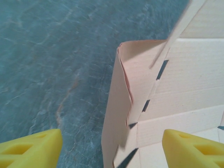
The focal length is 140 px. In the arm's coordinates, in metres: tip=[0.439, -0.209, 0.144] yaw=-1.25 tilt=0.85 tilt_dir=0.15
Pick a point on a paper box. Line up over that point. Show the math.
Paper box: at (150, 105)
Where the gripper would land: (98, 137)
Gap right in the picture: about 0.046 m
Gap up in the picture: about 0.029 m
Picture right, in the arm's axes = (cos(yaw), sin(yaw)) = (cos(-1.25), sin(-1.25)) = (0.315, -0.949)
Picture up, in the arm's axes = (-sin(yaw), cos(yaw)) = (0.949, 0.315)
Move = gap right * picture right + gap up * picture up = 0.046 * (0.315, -0.949) + 0.029 * (0.949, 0.315) = (0.042, -0.035) m
Goal = tip + move = (0.439, -0.209) + (0.042, -0.035) = (0.481, -0.244) m
Length of the move = sqrt(0.042^2 + (-0.035)^2) = 0.055 m
Lined up before moving (within 0.02 m)? 0.055 >= 0.02, so no
